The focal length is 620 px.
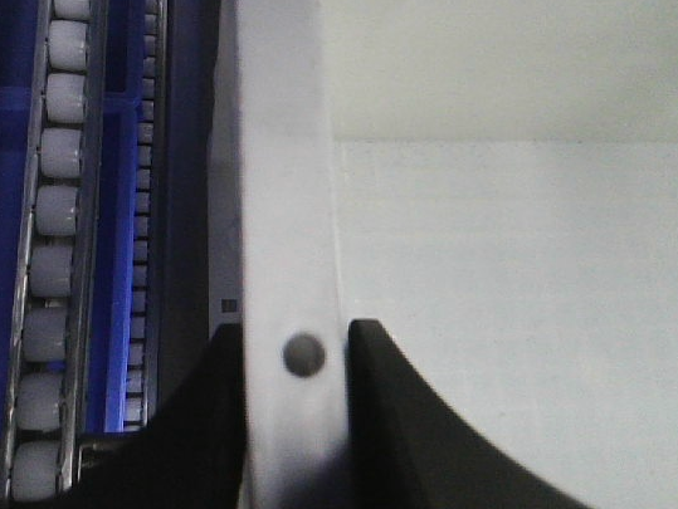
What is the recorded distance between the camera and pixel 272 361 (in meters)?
0.090

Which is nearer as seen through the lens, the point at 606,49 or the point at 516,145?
the point at 606,49

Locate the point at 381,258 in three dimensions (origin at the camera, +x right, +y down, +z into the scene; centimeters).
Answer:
(2.3, 0.2, 33.4)

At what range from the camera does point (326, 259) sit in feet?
0.303

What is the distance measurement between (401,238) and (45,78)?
24.6 cm

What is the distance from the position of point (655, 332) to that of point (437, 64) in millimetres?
212

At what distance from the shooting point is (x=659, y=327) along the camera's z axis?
1.181 feet

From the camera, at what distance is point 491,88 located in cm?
27.5

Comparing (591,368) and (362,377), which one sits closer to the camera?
(362,377)

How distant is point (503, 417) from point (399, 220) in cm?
11.0

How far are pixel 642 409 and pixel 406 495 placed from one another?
12.82 inches

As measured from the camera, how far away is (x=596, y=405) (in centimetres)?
34.6

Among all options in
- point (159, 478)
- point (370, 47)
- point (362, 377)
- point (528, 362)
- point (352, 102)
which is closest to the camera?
point (159, 478)

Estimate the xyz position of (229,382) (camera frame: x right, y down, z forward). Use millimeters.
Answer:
(-16, 19, 92)

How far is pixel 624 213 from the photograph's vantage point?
0.352 m

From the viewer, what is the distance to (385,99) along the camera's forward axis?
0.907 ft

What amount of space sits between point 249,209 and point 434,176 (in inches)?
9.80

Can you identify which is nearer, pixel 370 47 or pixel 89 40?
pixel 370 47

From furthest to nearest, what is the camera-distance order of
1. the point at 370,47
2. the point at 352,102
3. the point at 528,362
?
the point at 528,362 → the point at 352,102 → the point at 370,47

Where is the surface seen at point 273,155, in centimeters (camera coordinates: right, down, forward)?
(-1.0, -1.6, 9.7)

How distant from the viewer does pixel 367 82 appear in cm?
25.5

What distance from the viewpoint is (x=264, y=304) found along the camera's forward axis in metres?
0.091

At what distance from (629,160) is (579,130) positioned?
0.052 meters
